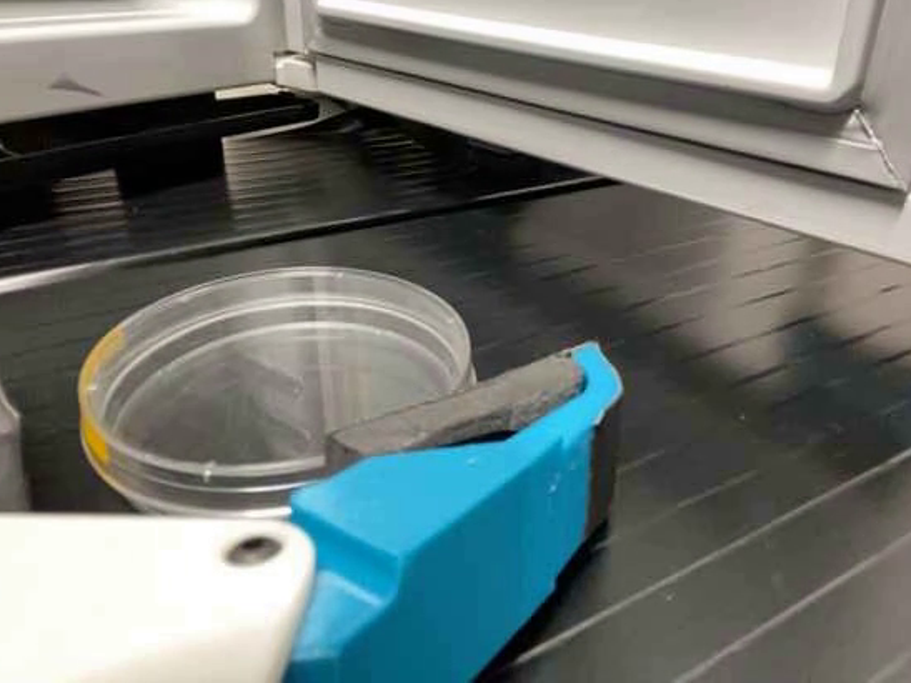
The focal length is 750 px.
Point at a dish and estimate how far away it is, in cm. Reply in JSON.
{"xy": [272, 383], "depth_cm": 20.7}
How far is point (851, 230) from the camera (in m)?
0.22
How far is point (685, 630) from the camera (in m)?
0.14
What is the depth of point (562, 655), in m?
0.14
